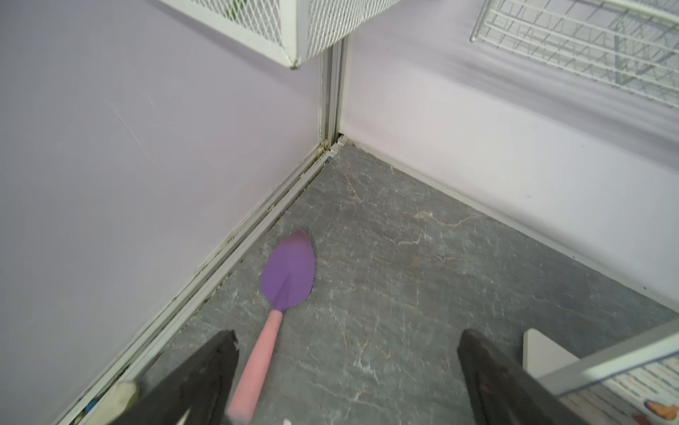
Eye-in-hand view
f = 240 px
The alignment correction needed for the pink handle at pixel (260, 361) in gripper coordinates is 0.091 m left and 0.171 m down.
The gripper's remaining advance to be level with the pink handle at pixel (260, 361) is 0.101 m.
